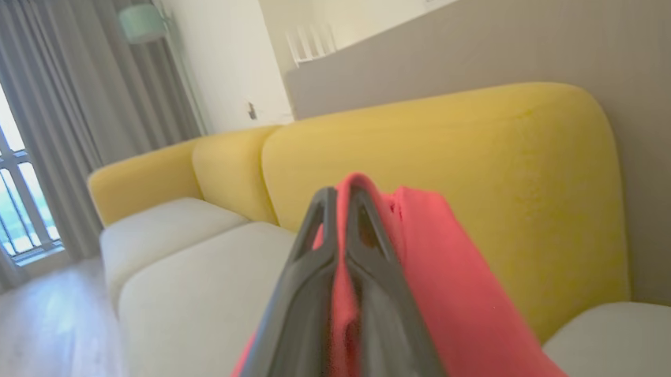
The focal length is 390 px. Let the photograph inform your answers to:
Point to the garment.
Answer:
(465, 317)

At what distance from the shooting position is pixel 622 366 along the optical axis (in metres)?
0.451

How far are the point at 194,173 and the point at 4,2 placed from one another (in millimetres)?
1979

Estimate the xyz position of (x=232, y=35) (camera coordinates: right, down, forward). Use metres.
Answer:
(-0.561, -0.838, 2.059)

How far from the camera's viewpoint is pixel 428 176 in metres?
0.748

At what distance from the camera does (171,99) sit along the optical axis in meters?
3.328

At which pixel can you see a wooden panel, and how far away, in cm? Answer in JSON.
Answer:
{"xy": [662, 64], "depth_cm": 62.2}

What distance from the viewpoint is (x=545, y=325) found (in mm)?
657

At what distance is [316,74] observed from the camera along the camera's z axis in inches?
61.12

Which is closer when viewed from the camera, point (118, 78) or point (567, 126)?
point (567, 126)

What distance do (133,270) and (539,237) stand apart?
4.362 ft

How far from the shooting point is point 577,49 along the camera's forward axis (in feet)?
2.375

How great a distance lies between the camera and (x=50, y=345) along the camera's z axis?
176.9 cm

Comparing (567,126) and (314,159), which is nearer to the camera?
(567,126)

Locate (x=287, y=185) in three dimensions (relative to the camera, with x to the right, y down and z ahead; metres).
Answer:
(-0.168, -0.011, 1.362)

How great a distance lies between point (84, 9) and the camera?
115.98 inches

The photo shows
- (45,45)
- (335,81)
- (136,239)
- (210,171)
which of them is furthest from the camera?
(45,45)

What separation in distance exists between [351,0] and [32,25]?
267.0cm

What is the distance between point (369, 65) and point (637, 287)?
928mm
